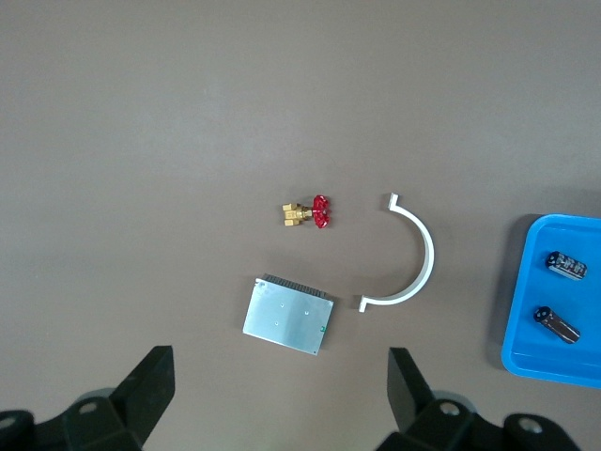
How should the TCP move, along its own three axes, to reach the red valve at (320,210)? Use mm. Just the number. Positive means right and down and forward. [36, -56, 395]
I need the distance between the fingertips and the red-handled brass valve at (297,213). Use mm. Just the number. 421
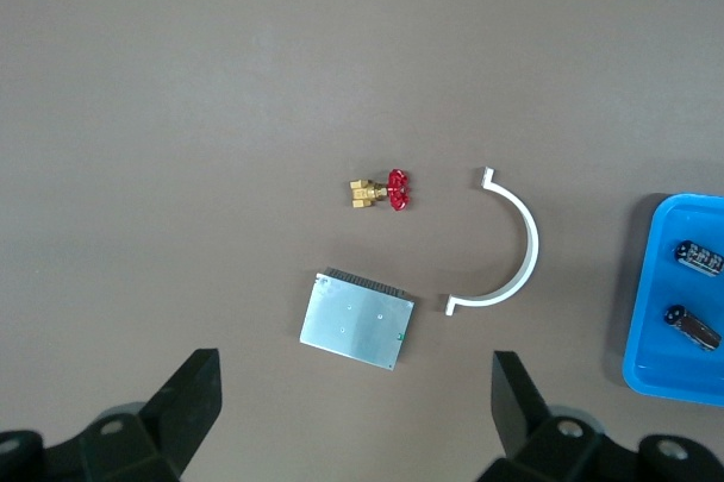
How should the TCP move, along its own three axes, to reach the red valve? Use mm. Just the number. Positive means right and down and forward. [26, -41, 405]
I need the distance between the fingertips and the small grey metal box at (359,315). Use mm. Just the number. 439
